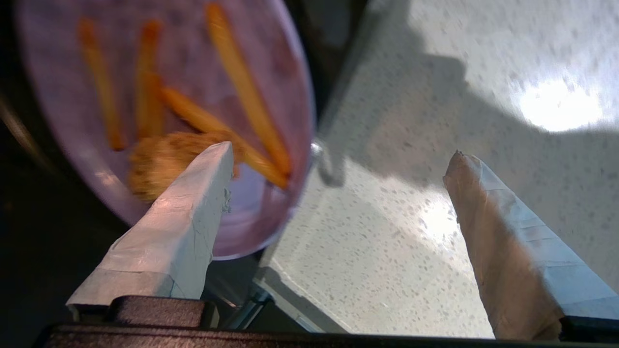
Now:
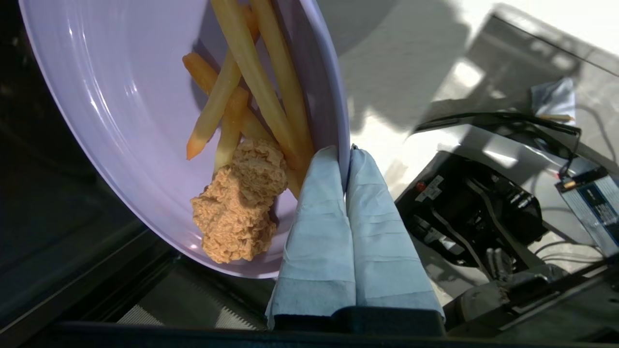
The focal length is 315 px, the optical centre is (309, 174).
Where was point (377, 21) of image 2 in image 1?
out of view
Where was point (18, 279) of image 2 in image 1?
out of view
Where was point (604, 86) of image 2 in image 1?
out of view
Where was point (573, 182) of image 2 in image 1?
out of view
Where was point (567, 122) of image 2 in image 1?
out of view
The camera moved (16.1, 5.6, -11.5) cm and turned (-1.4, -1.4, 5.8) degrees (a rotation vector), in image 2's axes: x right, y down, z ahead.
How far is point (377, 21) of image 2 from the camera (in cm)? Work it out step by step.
In image 1: out of view, so can't triangulate
Estimated depth ≈ 23.6 cm
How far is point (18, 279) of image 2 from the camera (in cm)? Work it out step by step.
In image 1: out of view, so can't triangulate
Estimated depth ≈ 28.9 cm
